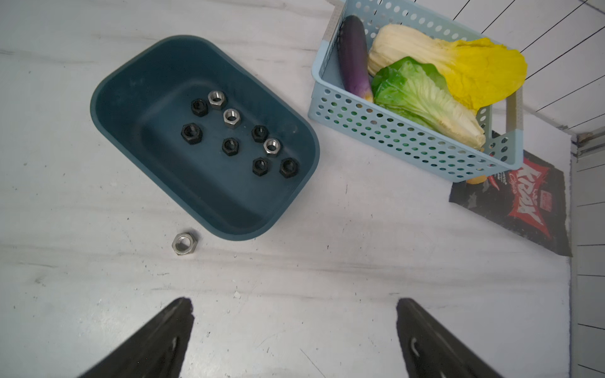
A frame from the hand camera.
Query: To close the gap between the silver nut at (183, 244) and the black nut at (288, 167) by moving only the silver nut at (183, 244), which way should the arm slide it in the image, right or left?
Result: right
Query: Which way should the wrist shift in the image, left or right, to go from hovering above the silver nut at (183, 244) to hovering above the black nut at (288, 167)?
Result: right
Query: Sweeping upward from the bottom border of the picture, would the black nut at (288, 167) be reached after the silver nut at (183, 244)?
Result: yes
